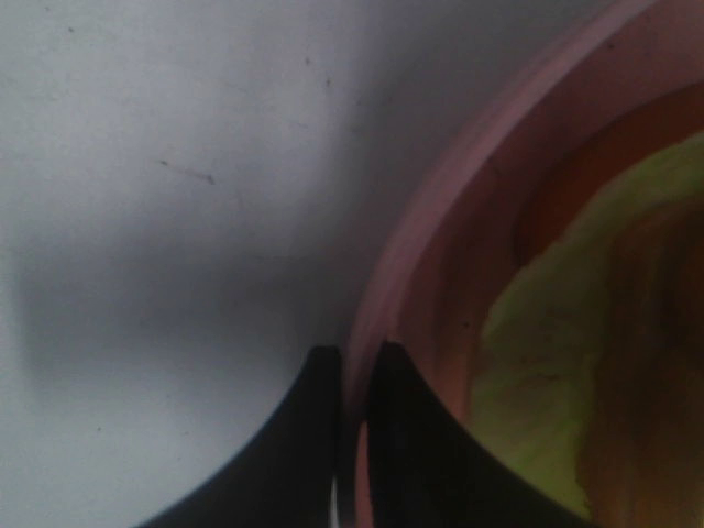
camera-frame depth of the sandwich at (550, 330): 12.0 cm
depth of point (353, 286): 12.7 cm
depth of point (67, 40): 9.8 cm
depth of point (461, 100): 11.5 cm
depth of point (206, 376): 12.9 cm
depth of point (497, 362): 12.2 cm
